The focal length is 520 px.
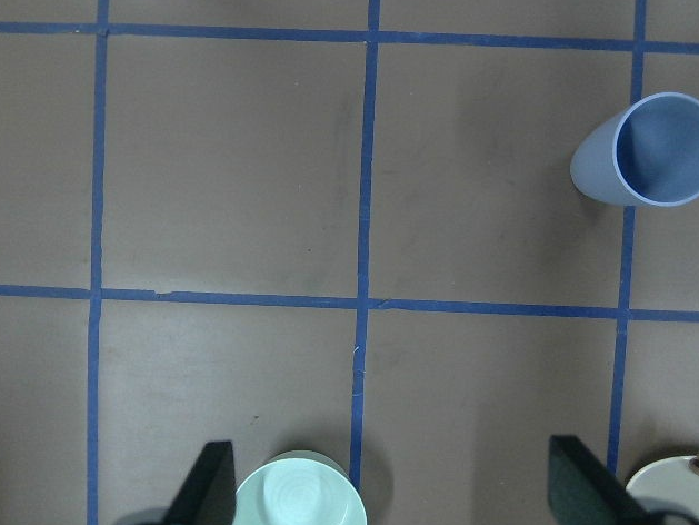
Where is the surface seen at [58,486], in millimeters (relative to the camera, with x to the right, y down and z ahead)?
(-276, 213, 487)

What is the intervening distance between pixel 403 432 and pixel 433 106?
0.979ft

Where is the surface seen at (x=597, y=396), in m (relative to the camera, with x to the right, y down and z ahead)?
(0.228, 0.123, 0.475)

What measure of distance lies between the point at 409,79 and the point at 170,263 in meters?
0.272

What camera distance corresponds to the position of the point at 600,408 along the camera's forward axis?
1.559ft

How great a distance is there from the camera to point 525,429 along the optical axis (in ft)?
1.566

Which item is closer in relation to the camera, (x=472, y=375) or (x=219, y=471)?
(x=219, y=471)

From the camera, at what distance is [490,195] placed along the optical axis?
1.530 ft

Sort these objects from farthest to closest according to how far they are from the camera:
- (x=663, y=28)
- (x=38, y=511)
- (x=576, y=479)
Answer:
1. (x=38, y=511)
2. (x=663, y=28)
3. (x=576, y=479)

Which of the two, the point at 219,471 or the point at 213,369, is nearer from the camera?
the point at 219,471

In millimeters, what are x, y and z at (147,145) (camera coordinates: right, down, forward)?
(-183, -106, 468)

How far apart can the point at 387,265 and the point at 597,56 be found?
26.3cm

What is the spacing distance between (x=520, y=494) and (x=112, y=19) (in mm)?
572

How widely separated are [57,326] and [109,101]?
0.212 m

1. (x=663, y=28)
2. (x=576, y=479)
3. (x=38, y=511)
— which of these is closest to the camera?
(x=576, y=479)

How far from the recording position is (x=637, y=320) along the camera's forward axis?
47.0 cm

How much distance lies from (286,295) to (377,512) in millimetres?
221

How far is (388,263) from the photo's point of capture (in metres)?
0.471

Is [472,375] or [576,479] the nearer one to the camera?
[576,479]

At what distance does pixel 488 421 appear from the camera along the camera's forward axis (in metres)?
0.477

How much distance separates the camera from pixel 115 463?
485 millimetres

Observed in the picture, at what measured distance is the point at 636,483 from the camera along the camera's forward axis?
46.7 centimetres

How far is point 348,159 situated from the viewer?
466 mm
